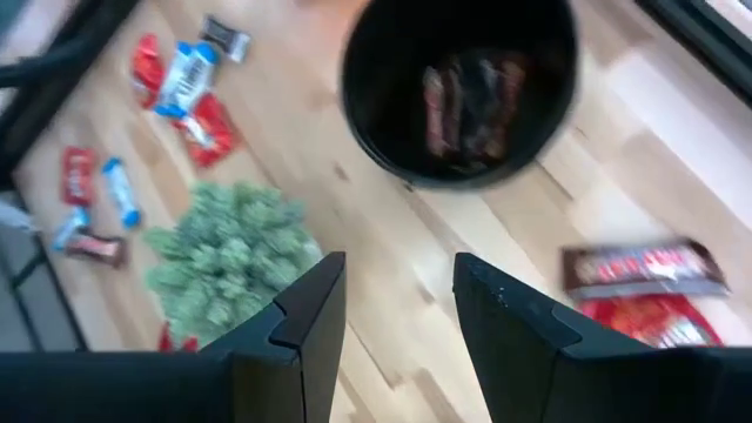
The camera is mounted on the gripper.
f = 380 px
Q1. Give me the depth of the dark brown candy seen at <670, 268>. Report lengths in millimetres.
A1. 262

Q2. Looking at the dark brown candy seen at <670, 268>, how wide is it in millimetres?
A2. 34

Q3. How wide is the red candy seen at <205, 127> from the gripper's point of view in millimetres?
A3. 56

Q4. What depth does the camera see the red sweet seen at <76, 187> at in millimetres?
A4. 523

